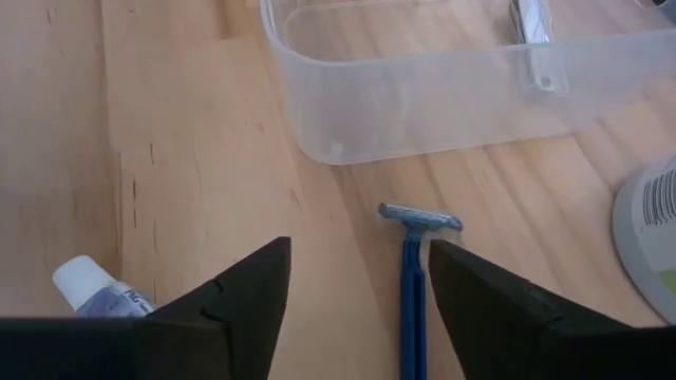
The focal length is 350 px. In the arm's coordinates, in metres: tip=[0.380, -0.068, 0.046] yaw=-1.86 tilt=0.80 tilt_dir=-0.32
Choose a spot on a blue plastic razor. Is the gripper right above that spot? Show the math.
Blue plastic razor: at (413, 277)
Where the gripper would land: (353, 283)
Offset right in the image ≈ 0.027 m
Offset up in the image ≈ 0.003 m
Image right, in the arm's axes = (cos(yaw), sin(yaw)) = (cos(-1.86), sin(-1.86)) = (-0.285, -0.958)
Image up, in the arm's axes = (-sin(yaw), cos(yaw)) = (0.958, -0.285)
Move = offset right × image right + offset up × image up = 0.027 × (-0.285, -0.958) + 0.003 × (0.958, -0.285) = (-0.005, -0.027) m
New position = tip + move = (0.380, -0.068) + (-0.005, -0.027) = (0.375, -0.095) m
Distance to move = √((-0.005)² + (-0.027)²) = 0.027 m
Lined up (within 0.02 m)? 0.027 ≥ 0.02, so no
